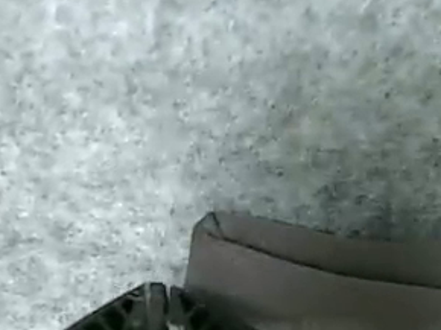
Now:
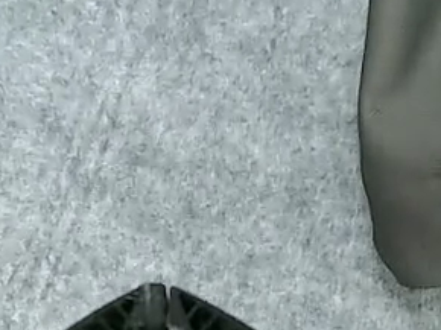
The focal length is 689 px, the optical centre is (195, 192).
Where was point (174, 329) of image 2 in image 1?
on the gripper
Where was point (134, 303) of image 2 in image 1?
on the gripper
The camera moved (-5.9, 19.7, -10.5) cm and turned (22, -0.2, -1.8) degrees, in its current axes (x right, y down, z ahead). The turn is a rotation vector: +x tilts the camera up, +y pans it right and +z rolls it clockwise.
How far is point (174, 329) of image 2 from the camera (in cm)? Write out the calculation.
Match in image 1: it moves with the camera, so can't triangulate
Depth ~ 12.0 cm
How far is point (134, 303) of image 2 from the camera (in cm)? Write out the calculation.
Match in image 1: it moves with the camera, so can't triangulate
Depth ~ 12.6 cm
